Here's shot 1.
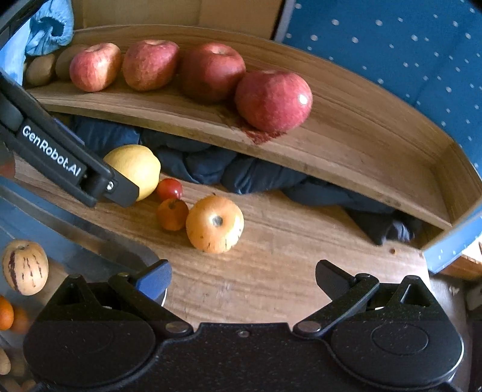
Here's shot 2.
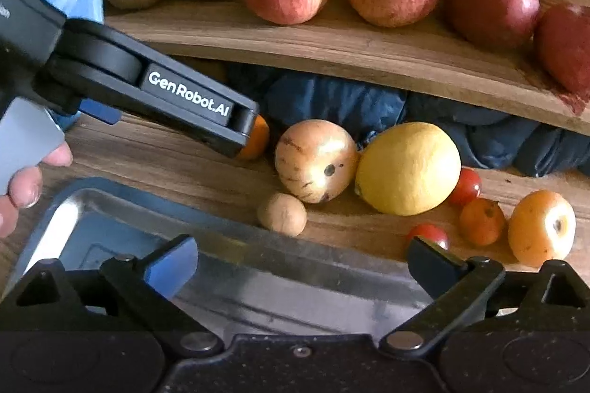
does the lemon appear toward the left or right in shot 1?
left
